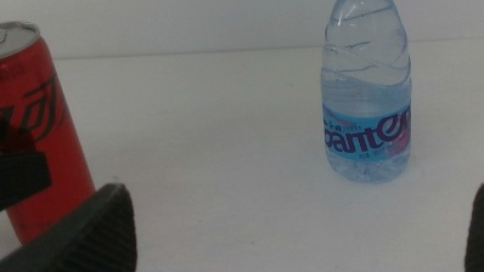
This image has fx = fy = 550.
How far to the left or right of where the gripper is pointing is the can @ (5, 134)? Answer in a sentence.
The lateral move that lines the hand up with the can @ (5, 134) is 148 mm to the left.
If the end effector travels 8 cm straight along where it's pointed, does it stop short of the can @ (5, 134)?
yes
